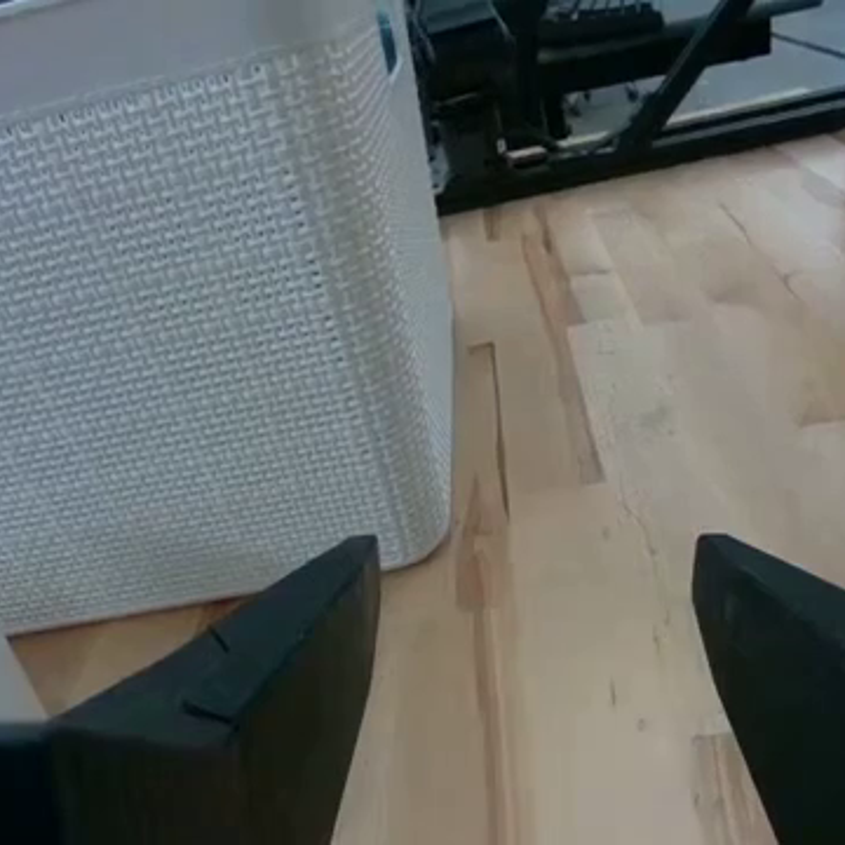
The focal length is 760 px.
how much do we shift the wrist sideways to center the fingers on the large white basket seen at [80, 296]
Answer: Left by 0.140 m
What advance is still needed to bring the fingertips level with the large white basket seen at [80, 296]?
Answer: 0.153 m
